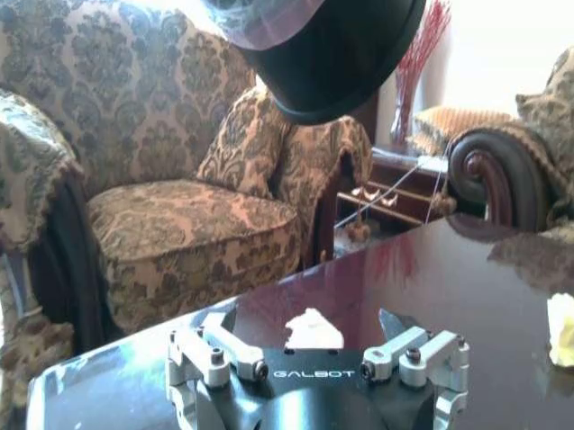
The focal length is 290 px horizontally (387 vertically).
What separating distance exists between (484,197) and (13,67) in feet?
5.253

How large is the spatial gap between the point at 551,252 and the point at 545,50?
1540 mm

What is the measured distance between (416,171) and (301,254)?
704 mm

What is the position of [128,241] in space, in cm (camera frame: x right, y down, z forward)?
(-36.8, 4.6, 67.9)

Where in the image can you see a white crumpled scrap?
(313, 329)

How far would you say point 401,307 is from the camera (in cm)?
34.8

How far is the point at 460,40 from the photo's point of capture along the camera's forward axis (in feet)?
6.214

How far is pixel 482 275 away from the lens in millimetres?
436

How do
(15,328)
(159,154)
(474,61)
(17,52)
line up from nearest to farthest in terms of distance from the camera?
(15,328), (17,52), (159,154), (474,61)

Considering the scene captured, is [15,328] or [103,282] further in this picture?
[103,282]

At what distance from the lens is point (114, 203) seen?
897 millimetres

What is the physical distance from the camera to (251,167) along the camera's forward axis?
1.015 m

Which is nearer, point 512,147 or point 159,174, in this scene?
point 512,147

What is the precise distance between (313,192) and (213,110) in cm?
63.1

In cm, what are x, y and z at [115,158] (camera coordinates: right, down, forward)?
(-63.6, -15.7, 109.0)

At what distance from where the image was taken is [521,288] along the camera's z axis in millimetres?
409

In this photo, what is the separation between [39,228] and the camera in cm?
52.2

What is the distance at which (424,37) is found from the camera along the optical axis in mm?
1951
